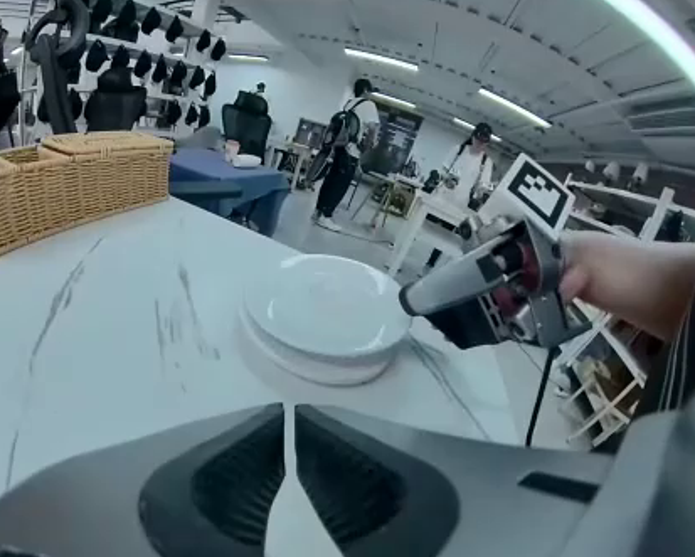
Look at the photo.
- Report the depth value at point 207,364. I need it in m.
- approximately 0.158 m
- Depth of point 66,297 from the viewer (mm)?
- approximately 131 mm
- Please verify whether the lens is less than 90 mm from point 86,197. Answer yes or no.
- no
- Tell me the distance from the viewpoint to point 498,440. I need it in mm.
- approximately 207 mm
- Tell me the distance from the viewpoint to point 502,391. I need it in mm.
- approximately 271 mm
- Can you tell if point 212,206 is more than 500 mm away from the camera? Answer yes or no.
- yes
